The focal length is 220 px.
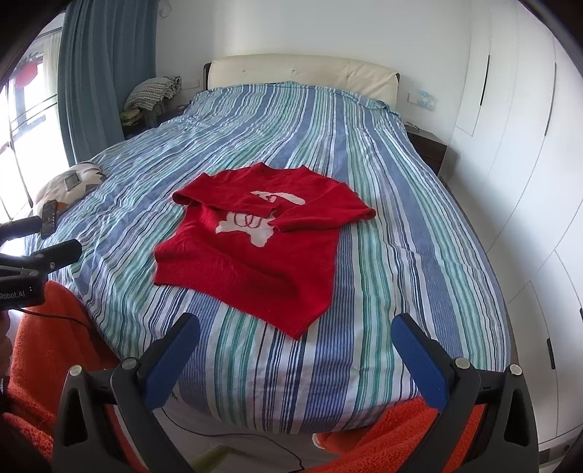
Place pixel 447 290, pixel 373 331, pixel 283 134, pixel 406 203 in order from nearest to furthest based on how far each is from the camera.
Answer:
pixel 373 331
pixel 447 290
pixel 406 203
pixel 283 134

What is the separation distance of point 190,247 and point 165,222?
0.574 ft

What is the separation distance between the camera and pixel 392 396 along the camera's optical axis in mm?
238

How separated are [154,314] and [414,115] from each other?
217.0 cm

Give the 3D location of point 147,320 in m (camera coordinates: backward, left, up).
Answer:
(-0.295, 0.237, -0.114)

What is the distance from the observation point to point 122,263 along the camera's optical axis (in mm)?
364

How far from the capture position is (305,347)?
0.287 metres

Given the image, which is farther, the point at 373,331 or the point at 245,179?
the point at 245,179

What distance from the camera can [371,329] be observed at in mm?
307

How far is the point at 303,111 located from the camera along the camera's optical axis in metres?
1.243

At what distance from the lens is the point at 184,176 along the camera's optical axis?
0.617m

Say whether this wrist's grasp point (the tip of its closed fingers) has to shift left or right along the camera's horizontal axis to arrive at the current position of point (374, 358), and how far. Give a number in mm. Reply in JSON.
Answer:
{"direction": "right", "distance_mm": 112}

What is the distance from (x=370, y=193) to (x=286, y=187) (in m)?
0.228

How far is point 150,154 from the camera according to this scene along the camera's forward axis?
2.584 ft

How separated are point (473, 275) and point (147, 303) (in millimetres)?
646

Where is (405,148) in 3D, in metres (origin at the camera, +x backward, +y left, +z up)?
(-0.947, -0.557, 0.513)

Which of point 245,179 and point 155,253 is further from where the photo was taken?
point 245,179

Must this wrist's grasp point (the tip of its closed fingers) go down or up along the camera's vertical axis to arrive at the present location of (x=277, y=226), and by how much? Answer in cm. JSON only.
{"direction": "up", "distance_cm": 8.3}

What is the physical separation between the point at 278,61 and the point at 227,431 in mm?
2210

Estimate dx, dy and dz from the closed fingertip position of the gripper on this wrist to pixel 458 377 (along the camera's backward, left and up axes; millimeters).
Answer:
(73, -59, -10)

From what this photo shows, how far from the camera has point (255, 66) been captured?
1.345 m

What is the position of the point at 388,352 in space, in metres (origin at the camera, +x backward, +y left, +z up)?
(-0.279, -0.136, -0.148)

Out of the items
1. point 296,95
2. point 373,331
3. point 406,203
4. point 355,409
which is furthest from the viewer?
point 296,95

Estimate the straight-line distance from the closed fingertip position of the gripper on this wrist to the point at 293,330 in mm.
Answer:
185

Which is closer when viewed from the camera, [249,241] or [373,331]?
[373,331]

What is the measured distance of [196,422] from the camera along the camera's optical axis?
515 mm

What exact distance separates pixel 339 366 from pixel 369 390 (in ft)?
0.187
